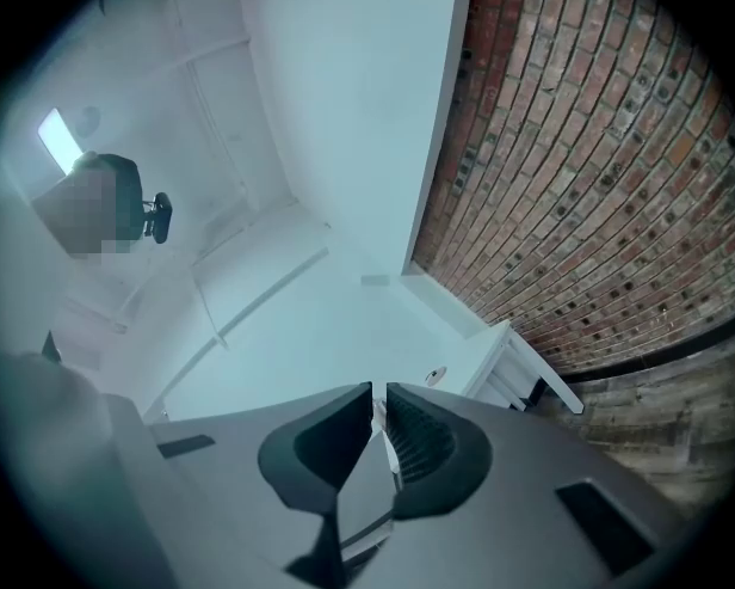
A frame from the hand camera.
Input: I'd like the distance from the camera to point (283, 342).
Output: 1283 millimeters, roughly.
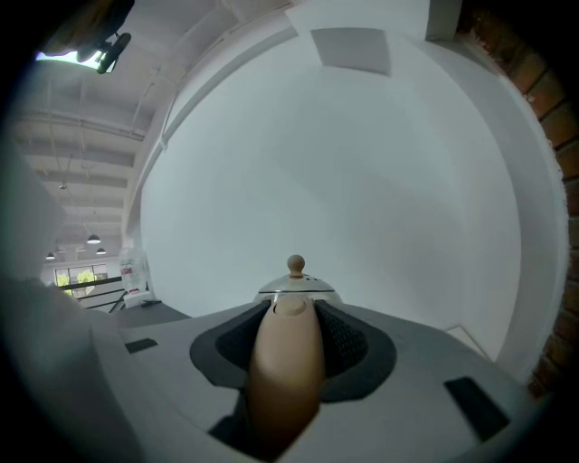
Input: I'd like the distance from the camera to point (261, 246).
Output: 374 millimeters, roughly.
